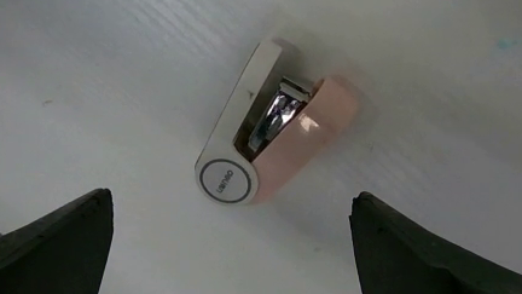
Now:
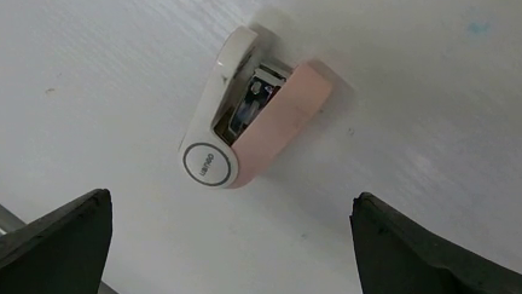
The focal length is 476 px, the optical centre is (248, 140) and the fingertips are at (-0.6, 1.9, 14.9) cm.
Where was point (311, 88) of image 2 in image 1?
[339, 104]
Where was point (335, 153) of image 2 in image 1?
[355, 168]
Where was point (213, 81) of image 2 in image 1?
[238, 96]
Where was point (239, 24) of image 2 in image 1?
[261, 38]
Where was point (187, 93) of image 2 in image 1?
[200, 107]
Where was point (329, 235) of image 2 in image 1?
[342, 251]
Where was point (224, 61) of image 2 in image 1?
[250, 74]
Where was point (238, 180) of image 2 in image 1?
[257, 197]
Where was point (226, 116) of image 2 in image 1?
[245, 132]
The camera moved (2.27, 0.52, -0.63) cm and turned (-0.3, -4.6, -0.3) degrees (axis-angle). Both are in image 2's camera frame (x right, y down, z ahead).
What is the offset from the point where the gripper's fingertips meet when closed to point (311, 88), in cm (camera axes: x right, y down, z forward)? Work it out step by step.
Same point in image 1: (339, 104)
Lens distortion: small
Without the rotation = (339, 104) rotated by (0.3, 4.6, 0.3) degrees = (380, 101)
Parallax in x = 380 - 311 = 69 px
Pixels from centre = 380 - 248 = 132 px
Depth = (focal length * move right - pixels from centre * move ahead) / parallax = (476 * 2.27 - 132 * (-0.63)) / 69 = (1080.52 - (-83.16)) / 69 = 1163.68 / 69 = 16.9 cm
Right of the camera = (x - centre x) * depth / focal length = (311 - 248) * 16.9 / 476 = 2.2 cm
Down from the camera = (y - centre y) * depth / focal length = (88 - 140) * 16.9 / 476 = -1.8 cm
Offset = (right, down, depth) - fingertips = (2.2, -1.8, 16.9) - (-0.6, 1.9, 14.9) = (2.8, -3.7, 2.0) cm
Would the fingertips close on that exact spot? no
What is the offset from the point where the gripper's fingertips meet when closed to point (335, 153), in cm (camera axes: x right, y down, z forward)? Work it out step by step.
Same point in image 1: (355, 168)
Lens distortion: small
Without the rotation = (355, 168) rotated by (0.3, 4.6, 0.3) degrees = (396, 167)
Parallax in x = 396 - 335 = 61 px
Pixels from centre = 396 - 248 = 148 px
Depth = (focal length * move right - pixels from centre * move ahead) / parallax = (476 * 2.27 - 148 * (-0.63)) / 61 = (1080.52 - (-93.24)) / 61 = 1173.76 / 61 = 19.2 cm
Right of the camera = (x - centre x) * depth / focal length = (335 - 248) * 19.2 / 476 = 3.5 cm
Down from the camera = (y - centre y) * depth / focal length = (153 - 140) * 19.2 / 476 = 0.5 cm
Offset = (right, down, depth) - fingertips = (3.5, 0.5, 19.2) - (-0.6, 1.9, 14.9) = (4.1, -1.4, 4.3) cm
Would the fingertips close on that exact spot? no
